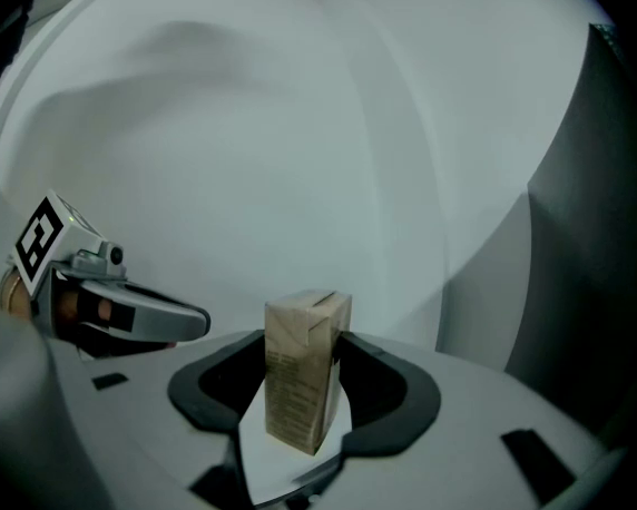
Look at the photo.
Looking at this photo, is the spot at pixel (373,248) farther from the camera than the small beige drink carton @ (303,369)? yep
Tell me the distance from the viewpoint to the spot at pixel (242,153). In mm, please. 236 millimeters
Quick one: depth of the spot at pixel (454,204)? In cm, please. 31.6 centimeters
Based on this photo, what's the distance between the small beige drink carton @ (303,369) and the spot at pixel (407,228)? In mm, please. 361 millimeters
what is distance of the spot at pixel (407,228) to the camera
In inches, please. 14.1 inches
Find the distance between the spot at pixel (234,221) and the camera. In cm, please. 23.6 centimeters
